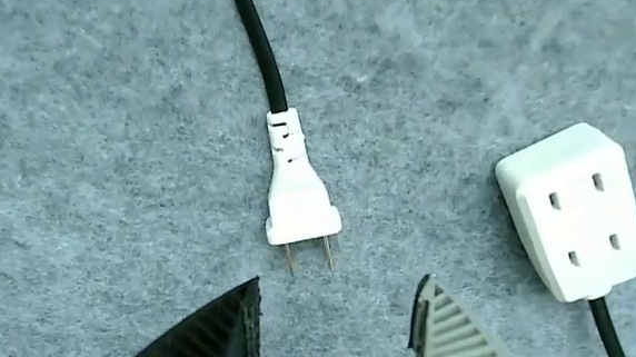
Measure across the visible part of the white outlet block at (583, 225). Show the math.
Real size ≈ 5.0 cm
Edge pixels: (549, 137), (609, 290)
Size in pixels = √((609 - 549)² + (290 - 137)²) = 164 px
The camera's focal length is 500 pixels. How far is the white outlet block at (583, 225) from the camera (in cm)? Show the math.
Depth = focal length · real size / size in pixels = 500 · 5.0 / 164 = 15.2 cm
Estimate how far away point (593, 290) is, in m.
0.15
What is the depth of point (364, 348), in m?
0.19
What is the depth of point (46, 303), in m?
0.18
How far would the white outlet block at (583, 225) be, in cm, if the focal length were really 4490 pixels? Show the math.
Depth = focal length · real size / size in pixels = 4490 · 5.0 / 164 = 136.9 cm
